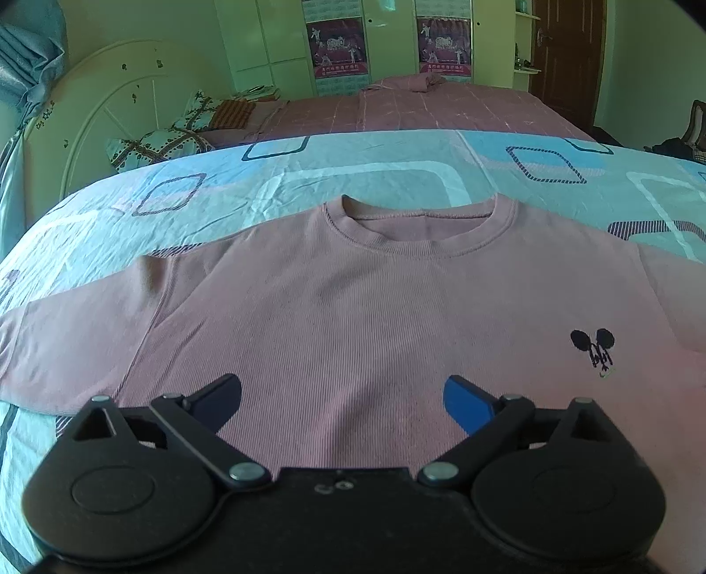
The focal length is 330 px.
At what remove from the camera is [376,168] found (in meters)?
0.400

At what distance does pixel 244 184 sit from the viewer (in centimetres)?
41.7

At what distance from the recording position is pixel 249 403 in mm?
206

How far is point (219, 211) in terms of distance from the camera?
37.7 cm

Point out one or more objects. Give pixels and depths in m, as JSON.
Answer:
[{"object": "bed", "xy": [397, 172], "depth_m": 0.387}, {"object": "pink sweatshirt", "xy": [353, 309], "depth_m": 0.250}, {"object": "white headboard", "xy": [115, 115], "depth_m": 0.900}, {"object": "pink cover", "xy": [441, 110], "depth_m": 1.174}]

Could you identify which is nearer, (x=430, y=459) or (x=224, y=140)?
(x=430, y=459)

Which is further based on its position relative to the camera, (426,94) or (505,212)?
(426,94)

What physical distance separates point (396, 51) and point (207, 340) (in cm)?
236.0

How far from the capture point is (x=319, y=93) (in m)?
2.039

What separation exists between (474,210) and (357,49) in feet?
7.195

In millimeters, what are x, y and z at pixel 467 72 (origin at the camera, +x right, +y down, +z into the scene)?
(878, -1633, 1819)

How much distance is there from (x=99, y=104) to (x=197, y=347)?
4.076 feet

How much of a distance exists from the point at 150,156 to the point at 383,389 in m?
1.212

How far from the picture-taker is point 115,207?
0.442 m

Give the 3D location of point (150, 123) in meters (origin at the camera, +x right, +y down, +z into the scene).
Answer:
(-0.867, -0.786, 1.117)

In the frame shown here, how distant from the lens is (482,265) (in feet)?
0.867

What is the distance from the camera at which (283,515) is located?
0.159ft

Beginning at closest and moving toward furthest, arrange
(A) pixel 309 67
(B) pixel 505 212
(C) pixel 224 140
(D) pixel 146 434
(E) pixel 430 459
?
(D) pixel 146 434, (E) pixel 430 459, (B) pixel 505 212, (C) pixel 224 140, (A) pixel 309 67
